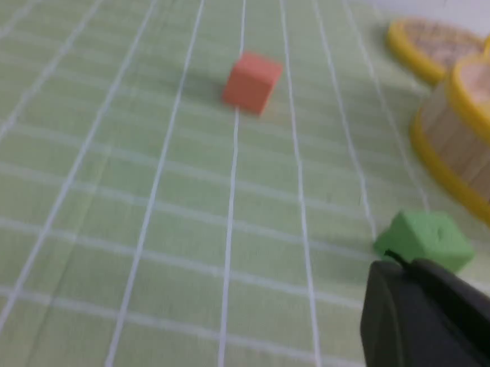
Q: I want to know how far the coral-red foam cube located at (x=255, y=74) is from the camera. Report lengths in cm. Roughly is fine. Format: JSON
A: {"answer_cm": 38}
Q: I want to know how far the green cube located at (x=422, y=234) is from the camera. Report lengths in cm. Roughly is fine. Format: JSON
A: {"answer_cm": 28}
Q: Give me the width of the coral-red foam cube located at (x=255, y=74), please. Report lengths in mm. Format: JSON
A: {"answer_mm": 34}
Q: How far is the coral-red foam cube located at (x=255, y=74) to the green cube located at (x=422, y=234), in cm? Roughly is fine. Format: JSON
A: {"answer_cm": 17}
